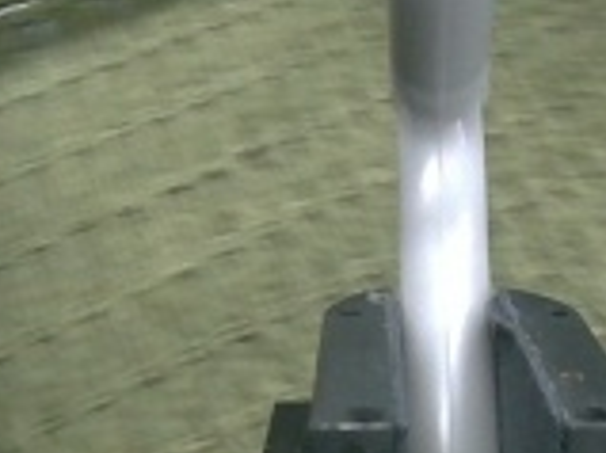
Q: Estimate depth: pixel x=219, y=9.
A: Approximately 28.3 centimetres.
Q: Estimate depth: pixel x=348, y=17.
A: Approximately 27.7 centimetres.
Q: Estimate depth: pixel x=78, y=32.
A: Approximately 28.3 centimetres.
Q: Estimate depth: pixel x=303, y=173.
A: Approximately 24.8 centimetres.
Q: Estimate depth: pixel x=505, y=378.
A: Approximately 9.5 centimetres.
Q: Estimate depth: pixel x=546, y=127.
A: Approximately 24.8 centimetres.
